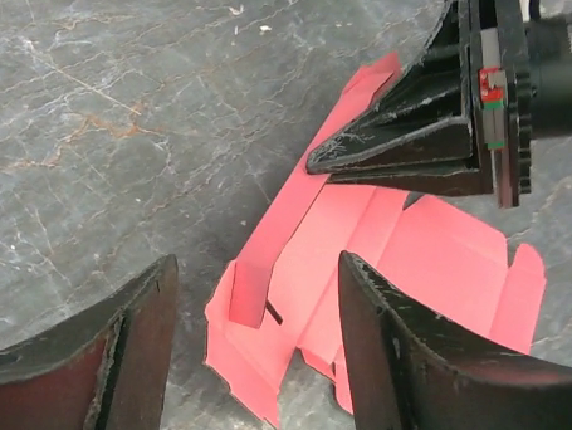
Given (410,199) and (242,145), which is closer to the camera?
(242,145)

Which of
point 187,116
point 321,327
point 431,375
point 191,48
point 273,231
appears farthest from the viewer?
point 191,48

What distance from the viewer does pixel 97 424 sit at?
0.077 metres

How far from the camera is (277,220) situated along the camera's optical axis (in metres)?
0.236

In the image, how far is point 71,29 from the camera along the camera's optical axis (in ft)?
0.991

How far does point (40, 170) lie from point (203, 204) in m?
0.091

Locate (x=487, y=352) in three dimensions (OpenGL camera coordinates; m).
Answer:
(0.032, -0.022, -0.081)

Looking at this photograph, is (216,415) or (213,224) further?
(213,224)

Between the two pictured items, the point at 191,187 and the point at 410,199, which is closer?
the point at 191,187

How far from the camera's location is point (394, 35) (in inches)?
15.96

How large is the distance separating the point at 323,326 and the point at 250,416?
6.4 cm

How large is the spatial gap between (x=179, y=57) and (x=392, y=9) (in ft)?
0.655

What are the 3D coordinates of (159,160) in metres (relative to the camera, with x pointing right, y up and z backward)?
(-0.076, 0.033, -0.291)

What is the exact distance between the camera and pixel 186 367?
25.4cm

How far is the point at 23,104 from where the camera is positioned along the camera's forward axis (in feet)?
0.897

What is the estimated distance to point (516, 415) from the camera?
0.162 feet

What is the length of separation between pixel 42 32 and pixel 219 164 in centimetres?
13.7

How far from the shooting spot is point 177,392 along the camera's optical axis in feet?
0.814

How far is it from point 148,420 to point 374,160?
0.521ft

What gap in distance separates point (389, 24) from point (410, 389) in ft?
1.256

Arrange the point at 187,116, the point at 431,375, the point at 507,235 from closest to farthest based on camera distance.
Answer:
the point at 431,375
the point at 187,116
the point at 507,235

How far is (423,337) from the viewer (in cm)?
8.7

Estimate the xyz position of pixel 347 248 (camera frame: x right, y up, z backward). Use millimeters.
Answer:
(38, -21, -312)
